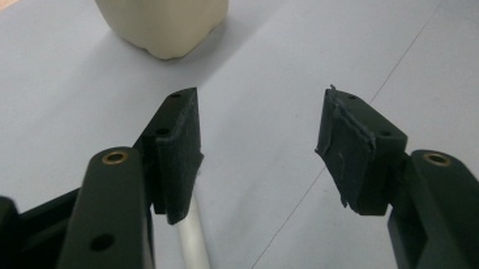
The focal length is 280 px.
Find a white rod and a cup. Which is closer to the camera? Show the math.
White rod: at (192, 250), depth ≈ 15.7 cm
Cup: at (163, 15), depth ≈ 17.8 cm
Depths: 15.7 < 17.8
Closer: white rod
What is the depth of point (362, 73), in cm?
21.8
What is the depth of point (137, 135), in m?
0.194
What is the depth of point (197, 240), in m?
0.159
